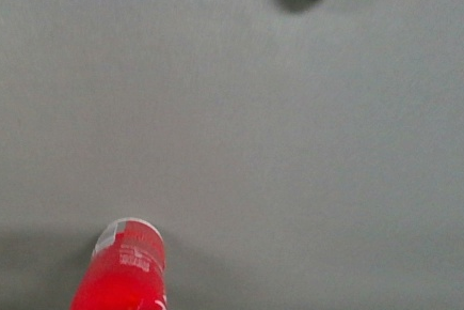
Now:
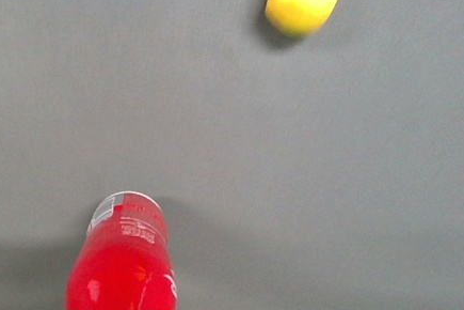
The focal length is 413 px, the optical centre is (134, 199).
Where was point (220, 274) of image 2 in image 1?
[226, 251]
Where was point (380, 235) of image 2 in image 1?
[397, 213]
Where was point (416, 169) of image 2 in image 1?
[438, 143]
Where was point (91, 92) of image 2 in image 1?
[93, 53]
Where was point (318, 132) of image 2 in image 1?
[335, 100]
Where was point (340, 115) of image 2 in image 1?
[359, 83]
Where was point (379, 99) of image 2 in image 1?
[401, 66]
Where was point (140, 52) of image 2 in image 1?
[146, 11]
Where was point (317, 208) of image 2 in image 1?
[331, 183]
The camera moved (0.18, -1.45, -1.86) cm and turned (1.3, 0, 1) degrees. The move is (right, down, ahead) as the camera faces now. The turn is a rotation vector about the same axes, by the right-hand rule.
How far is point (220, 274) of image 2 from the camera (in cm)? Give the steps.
In image 1: (226, 251)
Lens distortion: small
Without the rotation = (226, 251) rotated by (-1.3, 0, -1) degrees = (227, 259)
Shift in y = 259 − 274 = -15 px
Pixels from centre = 259 − 199 = 60 px
Depth = (focal length × move down − pixels from centre × move ahead) ÷ shift = (413 × (-1.45) − 60 × (-1.86)) ÷ (-15) = (-598.85 − (-111.6)) ÷ (-15) = -487.25 ÷ (-15) = 32.5 cm
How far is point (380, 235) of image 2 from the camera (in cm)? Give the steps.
In image 1: (397, 213)
Lens distortion: small
Without the rotation = (397, 213) rotated by (-1.3, 0, -1) degrees = (398, 218)
Shift in x = 398 − 380 = 18 px
Pixels from centre = 398 − 134 = 264 px
Depth = (focal length × move right − pixels from centre × move ahead) ÷ shift = (413 × 0.18 − 264 × (-1.86)) ÷ 18 = (74.34 − (-491.04)) ÷ 18 = 565.38 ÷ 18 = 31.4 cm
